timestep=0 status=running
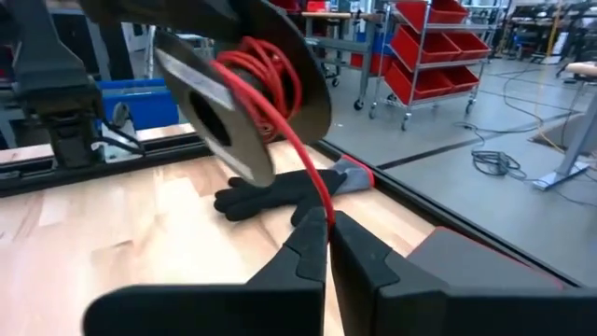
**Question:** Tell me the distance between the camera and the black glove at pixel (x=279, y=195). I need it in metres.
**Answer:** 0.39 m.

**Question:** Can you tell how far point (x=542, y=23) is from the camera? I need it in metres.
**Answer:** 4.28 m.

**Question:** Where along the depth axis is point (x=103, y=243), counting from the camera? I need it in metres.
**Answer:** 0.32 m.

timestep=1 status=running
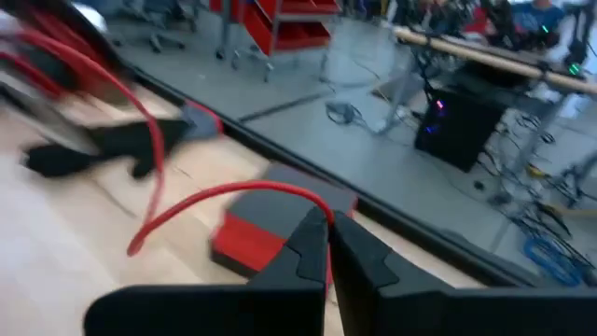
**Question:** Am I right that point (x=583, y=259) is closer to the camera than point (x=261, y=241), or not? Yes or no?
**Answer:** No.

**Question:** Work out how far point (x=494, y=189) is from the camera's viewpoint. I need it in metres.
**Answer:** 2.02 m.

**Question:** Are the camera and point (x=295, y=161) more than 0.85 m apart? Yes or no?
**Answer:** No.

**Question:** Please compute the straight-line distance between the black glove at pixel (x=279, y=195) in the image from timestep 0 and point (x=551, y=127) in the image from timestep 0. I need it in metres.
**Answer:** 3.54 m.

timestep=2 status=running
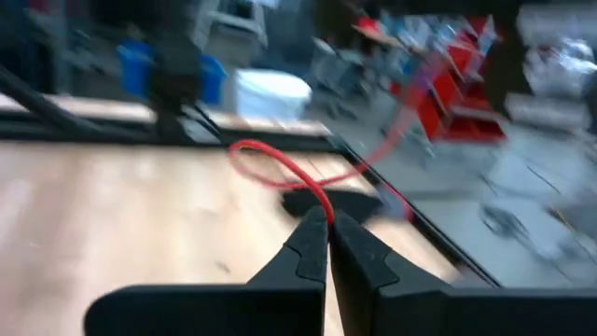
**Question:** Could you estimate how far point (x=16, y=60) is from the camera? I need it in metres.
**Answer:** 1.84 m.

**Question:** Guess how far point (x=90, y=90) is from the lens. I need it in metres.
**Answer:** 2.14 m.

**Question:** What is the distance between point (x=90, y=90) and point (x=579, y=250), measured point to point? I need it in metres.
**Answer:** 3.75 m.

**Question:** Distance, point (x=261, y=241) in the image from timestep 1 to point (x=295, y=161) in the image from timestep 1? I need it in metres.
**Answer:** 0.17 m.

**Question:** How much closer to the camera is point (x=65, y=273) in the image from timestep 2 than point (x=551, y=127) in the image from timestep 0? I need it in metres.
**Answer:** 2.62 m.

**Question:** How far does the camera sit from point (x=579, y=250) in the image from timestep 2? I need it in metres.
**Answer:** 2.20 m.

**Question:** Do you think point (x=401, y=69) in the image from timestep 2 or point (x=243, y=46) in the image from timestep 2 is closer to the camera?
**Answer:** Point (x=401, y=69) in the image from timestep 2.

